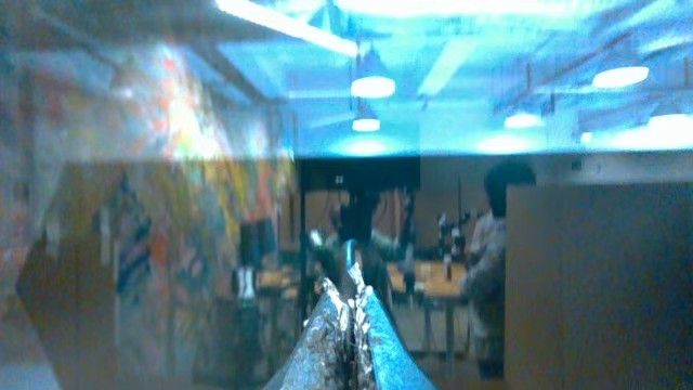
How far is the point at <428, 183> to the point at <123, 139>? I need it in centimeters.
Roughly 65.4 centimeters in a straight line.
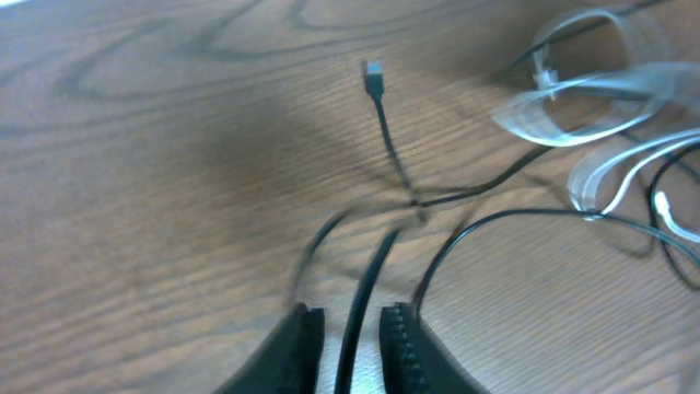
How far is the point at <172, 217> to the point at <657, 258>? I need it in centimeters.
Roughly 42.1 centimeters in a straight line.
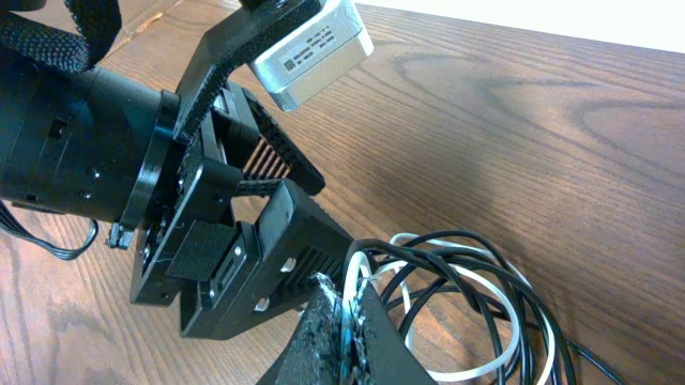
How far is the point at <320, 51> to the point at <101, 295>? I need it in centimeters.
Roughly 38.4 centimeters in a straight line.
